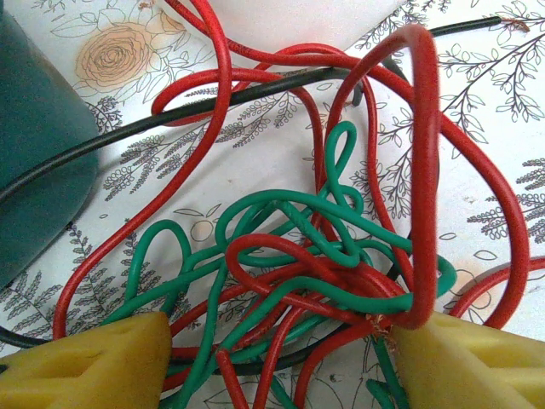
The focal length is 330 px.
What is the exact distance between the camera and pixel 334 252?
0.088 meters

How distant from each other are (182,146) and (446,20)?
0.123 meters

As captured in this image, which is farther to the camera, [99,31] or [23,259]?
[99,31]

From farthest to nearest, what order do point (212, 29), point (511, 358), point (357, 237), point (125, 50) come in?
point (125, 50)
point (357, 237)
point (212, 29)
point (511, 358)

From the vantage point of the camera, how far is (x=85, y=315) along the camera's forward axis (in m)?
0.114

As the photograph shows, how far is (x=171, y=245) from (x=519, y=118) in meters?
0.133

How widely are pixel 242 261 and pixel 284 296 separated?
0.72 inches

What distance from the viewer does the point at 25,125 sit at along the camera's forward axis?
0.302 ft

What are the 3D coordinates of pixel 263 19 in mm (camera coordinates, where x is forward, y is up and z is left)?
(133, 75, 5)

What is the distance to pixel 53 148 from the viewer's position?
103mm

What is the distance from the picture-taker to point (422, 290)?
5.5 centimetres

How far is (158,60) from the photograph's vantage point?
15.3 cm

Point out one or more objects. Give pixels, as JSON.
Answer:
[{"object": "black cable", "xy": [126, 130]}]

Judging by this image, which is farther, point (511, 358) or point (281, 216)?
point (281, 216)

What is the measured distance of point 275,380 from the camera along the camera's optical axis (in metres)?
0.098

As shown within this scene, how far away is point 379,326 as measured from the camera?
8.7 cm

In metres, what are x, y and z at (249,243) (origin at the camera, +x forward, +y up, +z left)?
(0.085, -0.010, 0.006)

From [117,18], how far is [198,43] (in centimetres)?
5.1
